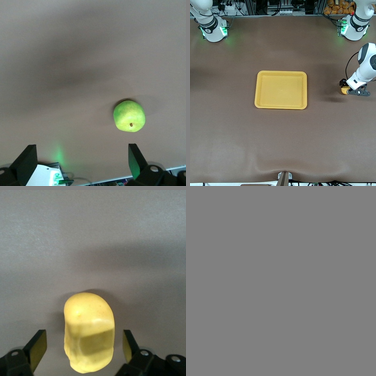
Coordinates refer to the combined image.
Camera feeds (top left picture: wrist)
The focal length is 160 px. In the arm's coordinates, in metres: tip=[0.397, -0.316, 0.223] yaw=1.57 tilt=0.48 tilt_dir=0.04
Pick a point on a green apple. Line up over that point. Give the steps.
Green apple: at (129, 115)
Where the gripper would land: (84, 60)
Error right in the picture ≈ 0.103 m
Error up in the picture ≈ -0.119 m
Picture right, in the arm's axes = (cos(yaw), sin(yaw)) = (cos(1.57), sin(1.57)) = (0.001, 1.000)
Picture up, in the arm's axes = (-sin(yaw), cos(yaw)) = (-1.000, 0.001)
Move = error right · picture right + error up · picture up = 0.103 · (0.001, 1.000) + (-0.119) · (-1.000, 0.001) = (0.119, 0.103) m
Goal = tip + move = (0.397, -0.316) + (0.119, 0.103) = (0.516, -0.213) m
Length of the move = √(0.119² + 0.103²) = 0.157 m
Lined up to begin with (within 0.02 m)? 0.157 ≥ 0.02, so no
